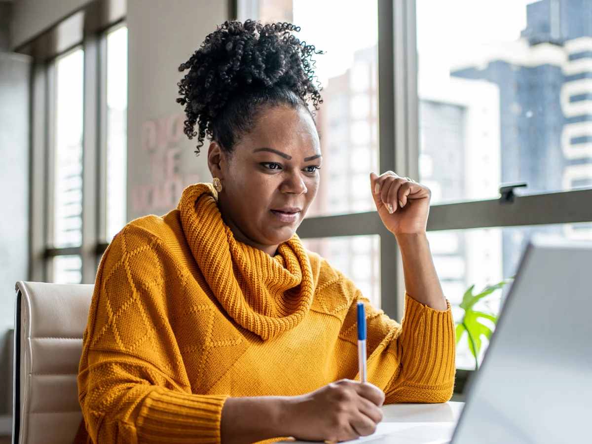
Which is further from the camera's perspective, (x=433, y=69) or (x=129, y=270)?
(x=433, y=69)

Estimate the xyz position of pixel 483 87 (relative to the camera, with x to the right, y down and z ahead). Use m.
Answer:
(0.57, -0.41, 2.04)

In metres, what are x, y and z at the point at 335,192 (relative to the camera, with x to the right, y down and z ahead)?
(0.15, -0.12, 2.61)

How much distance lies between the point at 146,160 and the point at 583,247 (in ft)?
8.94

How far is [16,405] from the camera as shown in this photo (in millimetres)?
1346

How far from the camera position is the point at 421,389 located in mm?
1353

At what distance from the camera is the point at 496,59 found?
2.00 metres

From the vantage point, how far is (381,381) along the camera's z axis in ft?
4.45

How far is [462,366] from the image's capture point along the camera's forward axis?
205 cm

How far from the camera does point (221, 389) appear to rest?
119cm

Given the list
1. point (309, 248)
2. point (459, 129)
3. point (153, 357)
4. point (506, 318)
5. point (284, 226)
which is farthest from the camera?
point (309, 248)

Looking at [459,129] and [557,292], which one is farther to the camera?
[459,129]

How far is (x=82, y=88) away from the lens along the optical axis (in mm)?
4244

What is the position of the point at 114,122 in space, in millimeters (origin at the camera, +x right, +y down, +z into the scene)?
(-1057, -580, 3955)

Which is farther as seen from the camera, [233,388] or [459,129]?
[459,129]

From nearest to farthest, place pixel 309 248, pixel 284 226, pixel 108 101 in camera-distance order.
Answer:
pixel 284 226, pixel 309 248, pixel 108 101

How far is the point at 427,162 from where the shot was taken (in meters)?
2.18

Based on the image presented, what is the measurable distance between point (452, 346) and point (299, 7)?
1.73 m

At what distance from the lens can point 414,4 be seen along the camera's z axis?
7.23 feet

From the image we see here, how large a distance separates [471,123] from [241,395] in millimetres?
1241

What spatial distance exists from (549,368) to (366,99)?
1794 millimetres

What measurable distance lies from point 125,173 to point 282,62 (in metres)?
2.41

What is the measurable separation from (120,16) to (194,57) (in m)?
2.53
